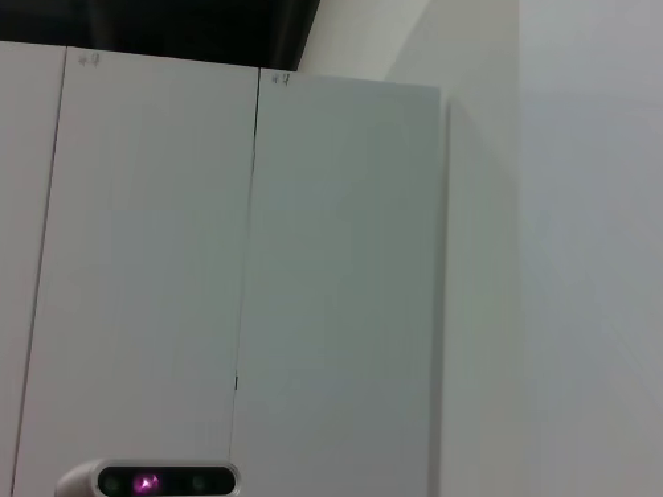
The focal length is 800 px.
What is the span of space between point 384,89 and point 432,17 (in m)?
0.202

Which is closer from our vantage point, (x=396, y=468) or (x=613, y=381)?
(x=613, y=381)

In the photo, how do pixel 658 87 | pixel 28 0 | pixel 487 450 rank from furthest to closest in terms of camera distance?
pixel 28 0 → pixel 487 450 → pixel 658 87

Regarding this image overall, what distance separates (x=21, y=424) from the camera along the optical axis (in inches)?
41.52

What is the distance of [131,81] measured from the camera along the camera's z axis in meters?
1.171

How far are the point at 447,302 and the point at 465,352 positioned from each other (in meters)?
0.103

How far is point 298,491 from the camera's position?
42.95 inches

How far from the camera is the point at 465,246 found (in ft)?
3.680

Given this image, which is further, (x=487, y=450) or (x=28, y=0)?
(x=28, y=0)

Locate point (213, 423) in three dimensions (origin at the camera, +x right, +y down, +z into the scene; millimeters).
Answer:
(-160, 239, 1093)

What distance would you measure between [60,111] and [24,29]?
3.495 m

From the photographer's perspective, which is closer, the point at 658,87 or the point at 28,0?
the point at 658,87

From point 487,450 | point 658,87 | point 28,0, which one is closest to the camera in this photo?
point 658,87

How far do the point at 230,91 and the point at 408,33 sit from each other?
0.442m

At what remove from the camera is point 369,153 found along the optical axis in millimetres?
1210

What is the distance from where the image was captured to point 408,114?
4.041ft

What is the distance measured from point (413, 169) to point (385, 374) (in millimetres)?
313

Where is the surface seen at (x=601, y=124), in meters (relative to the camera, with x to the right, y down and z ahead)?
(0.267, -0.122, 0.791)

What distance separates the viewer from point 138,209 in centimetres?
113.7

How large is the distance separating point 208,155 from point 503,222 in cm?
44.0

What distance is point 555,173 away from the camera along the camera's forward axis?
875mm

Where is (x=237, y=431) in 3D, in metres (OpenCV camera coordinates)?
(-0.129, 0.251, 1.096)

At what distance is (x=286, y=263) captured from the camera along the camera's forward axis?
1156 millimetres
